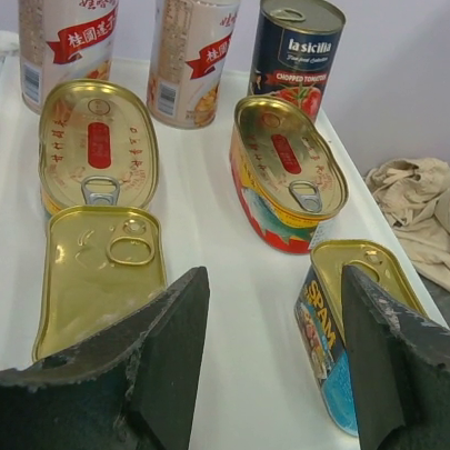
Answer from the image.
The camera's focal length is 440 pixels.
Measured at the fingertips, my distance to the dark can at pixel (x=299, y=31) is 10.3 inches.
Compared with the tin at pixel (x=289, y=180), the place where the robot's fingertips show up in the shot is lower.
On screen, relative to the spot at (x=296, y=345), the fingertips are higher.
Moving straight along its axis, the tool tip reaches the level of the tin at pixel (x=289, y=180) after 5.5 inches.
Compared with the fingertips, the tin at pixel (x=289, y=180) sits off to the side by 0.4 inches to the right.
